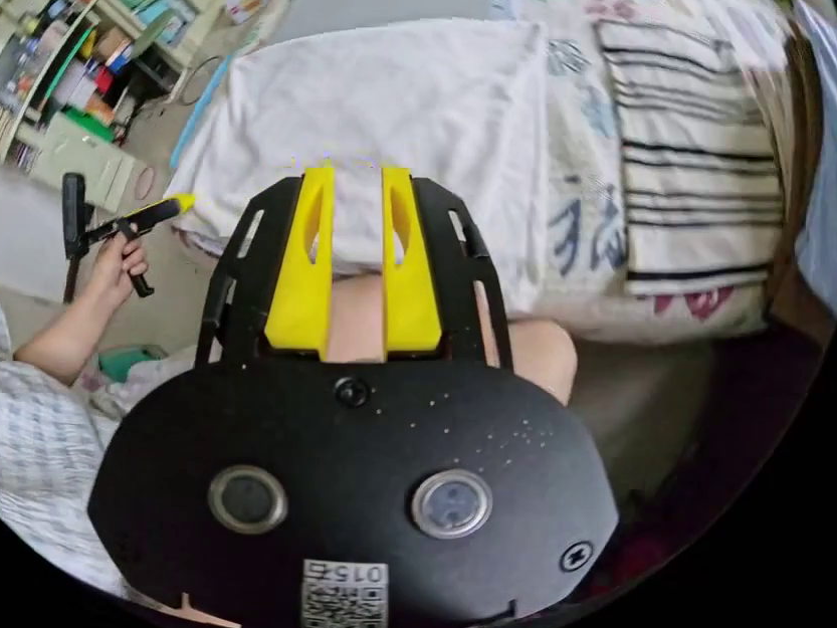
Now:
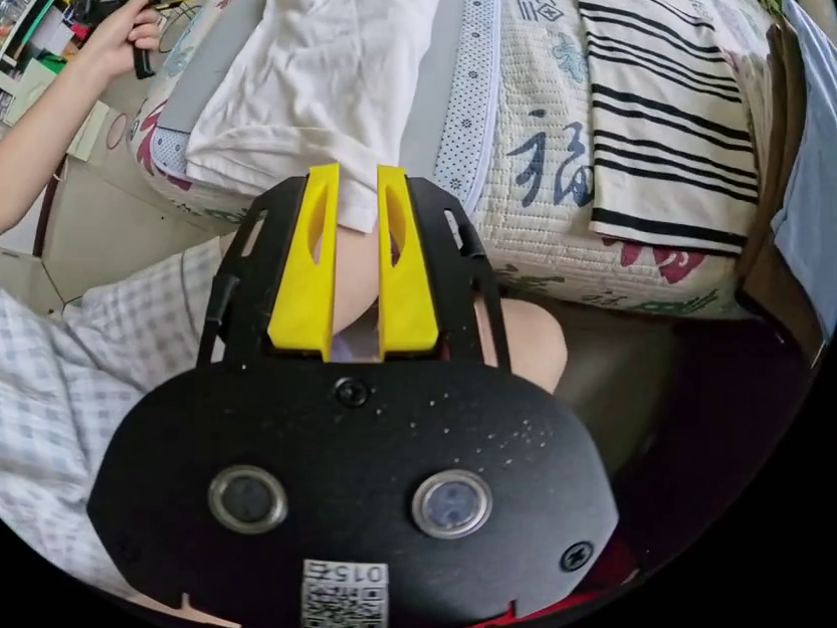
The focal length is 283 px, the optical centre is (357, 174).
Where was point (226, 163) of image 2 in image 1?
hidden
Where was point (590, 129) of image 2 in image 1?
[623, 188]
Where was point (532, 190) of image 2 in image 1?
[570, 259]
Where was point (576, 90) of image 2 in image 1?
[608, 149]
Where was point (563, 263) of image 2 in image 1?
[599, 320]
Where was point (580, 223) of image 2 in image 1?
[615, 285]
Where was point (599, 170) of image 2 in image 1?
[632, 230]
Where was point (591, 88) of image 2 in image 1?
[622, 144]
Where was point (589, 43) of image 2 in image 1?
[616, 93]
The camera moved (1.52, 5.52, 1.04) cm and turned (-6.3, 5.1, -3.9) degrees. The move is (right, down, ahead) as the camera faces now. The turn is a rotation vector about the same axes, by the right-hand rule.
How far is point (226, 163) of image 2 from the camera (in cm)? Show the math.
In image 1: hidden, so can't triangulate
Estimated depth ≈ 32.8 cm
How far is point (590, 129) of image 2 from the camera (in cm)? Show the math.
In image 1: (623, 188)
Lens distortion: too large to triangulate
Estimated depth ≈ 23.9 cm
